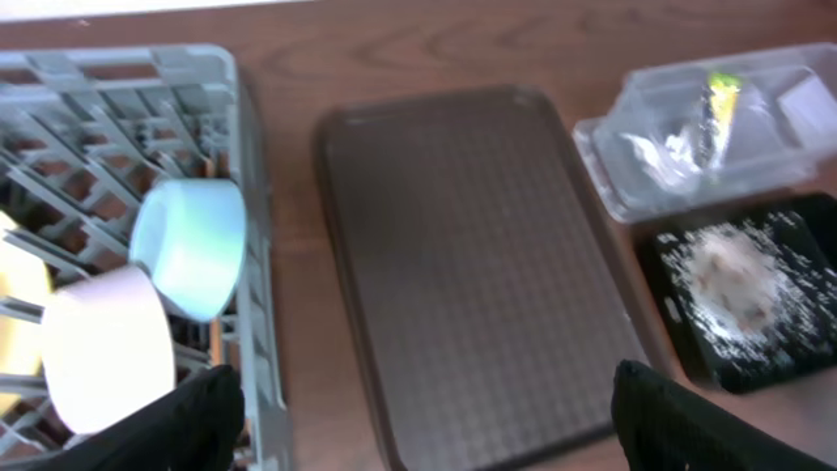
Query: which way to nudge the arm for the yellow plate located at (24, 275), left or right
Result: left
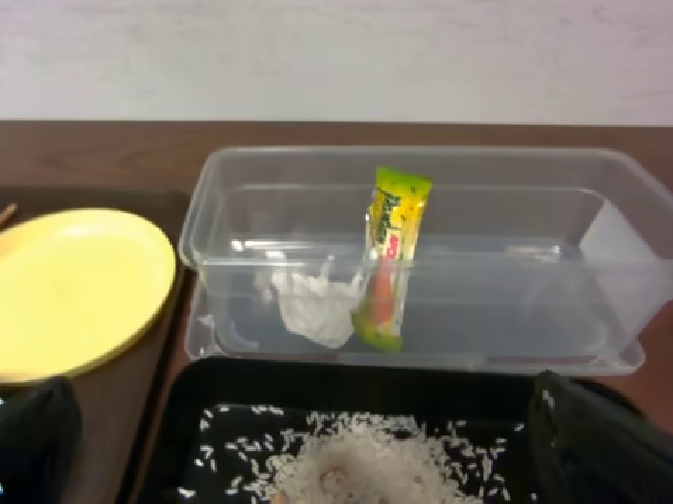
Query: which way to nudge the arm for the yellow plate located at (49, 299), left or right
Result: left
